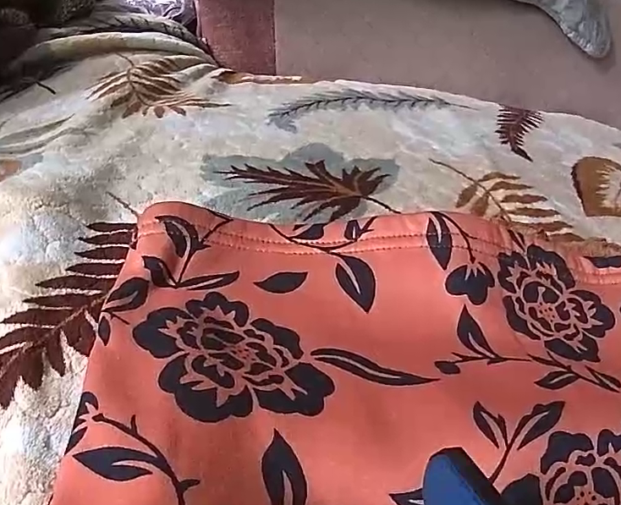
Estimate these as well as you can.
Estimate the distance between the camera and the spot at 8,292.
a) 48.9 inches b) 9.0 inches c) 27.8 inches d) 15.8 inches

b

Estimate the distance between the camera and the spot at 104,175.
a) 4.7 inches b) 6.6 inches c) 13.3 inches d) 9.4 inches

c

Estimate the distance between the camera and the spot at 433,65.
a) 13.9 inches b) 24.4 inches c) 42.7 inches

b

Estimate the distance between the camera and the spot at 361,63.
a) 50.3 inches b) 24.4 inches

b

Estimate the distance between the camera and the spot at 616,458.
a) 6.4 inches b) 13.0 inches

a

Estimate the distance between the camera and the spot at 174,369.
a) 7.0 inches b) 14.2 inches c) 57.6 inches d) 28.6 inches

a

